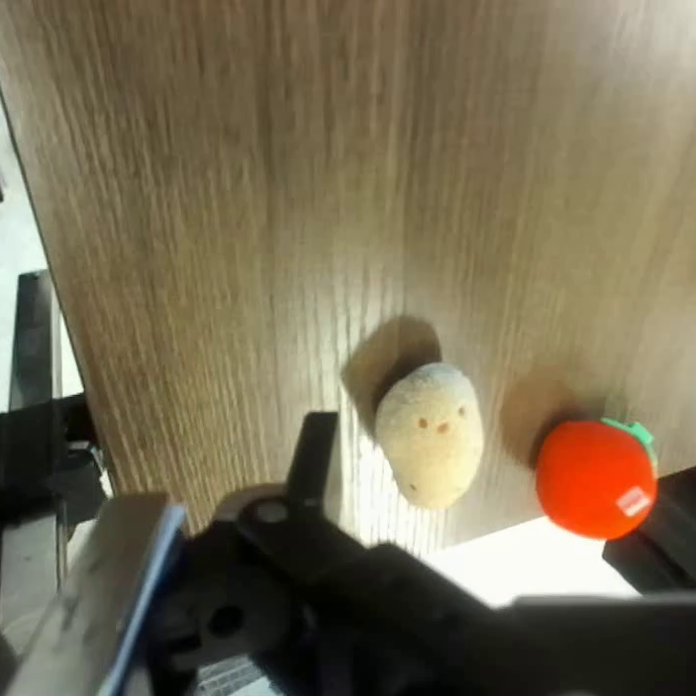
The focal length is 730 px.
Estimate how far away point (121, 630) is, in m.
0.085
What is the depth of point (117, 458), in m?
0.244
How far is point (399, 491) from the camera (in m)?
0.316
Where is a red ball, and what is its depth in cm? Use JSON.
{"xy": [595, 468], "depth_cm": 30.8}
